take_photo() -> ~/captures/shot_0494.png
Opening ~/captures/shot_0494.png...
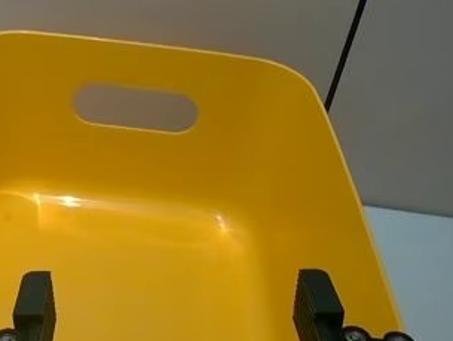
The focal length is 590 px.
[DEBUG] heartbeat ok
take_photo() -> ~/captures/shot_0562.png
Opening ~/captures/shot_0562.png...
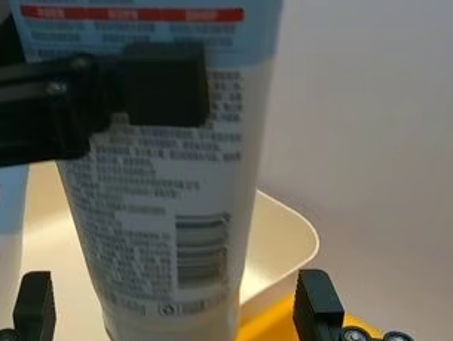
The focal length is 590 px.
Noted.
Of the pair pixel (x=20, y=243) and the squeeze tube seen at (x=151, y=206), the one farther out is pixel (x=20, y=243).
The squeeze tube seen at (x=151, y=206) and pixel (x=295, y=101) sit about 35.4 cm from each other.
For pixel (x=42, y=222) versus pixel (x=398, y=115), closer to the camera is pixel (x=398, y=115).
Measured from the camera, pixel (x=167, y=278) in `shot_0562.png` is 17.4 cm away.
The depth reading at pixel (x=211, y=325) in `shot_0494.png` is 34.1 cm.
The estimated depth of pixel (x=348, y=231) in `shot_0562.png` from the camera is 49.8 cm.
